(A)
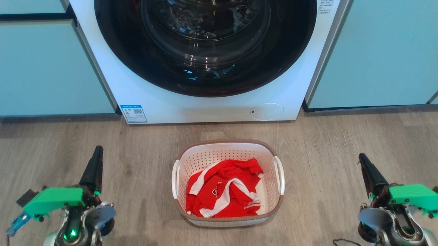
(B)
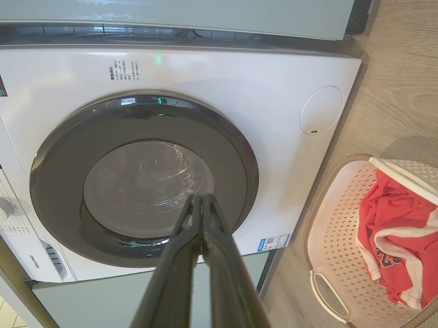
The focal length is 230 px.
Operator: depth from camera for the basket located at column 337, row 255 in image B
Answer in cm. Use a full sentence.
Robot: The camera is separated from the basket located at column 337, row 255 in image B by 50.8 cm.
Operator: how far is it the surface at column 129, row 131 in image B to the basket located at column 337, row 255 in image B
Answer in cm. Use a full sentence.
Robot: As the crow flies, the surface at column 129, row 131 in image B to the basket located at column 337, row 255 in image B is 50.9 cm.
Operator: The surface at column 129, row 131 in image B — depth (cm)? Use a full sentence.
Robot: The surface at column 129, row 131 in image B is at a depth of 40.8 cm.
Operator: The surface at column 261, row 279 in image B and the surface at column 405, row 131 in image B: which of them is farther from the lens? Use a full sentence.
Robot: Comparing the surface at column 261, row 279 in image B with the surface at column 405, row 131 in image B, the object at greater depth is the surface at column 261, row 279 in image B.
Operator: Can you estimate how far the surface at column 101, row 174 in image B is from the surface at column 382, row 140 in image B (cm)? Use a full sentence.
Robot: A string stretched from the surface at column 382, row 140 in image B to the surface at column 101, row 174 in image B would measure 59.0 cm.
